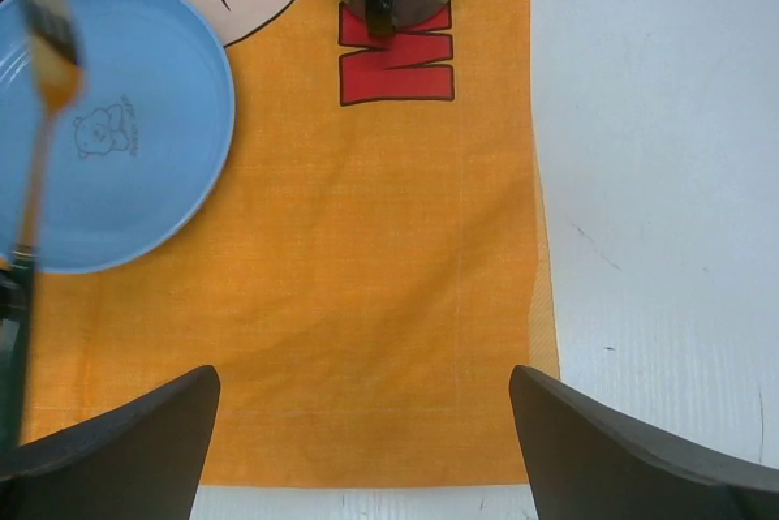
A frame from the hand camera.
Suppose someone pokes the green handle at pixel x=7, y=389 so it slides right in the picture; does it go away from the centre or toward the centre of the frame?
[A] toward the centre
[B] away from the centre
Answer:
[A]
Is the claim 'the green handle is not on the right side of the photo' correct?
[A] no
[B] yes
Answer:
[B]
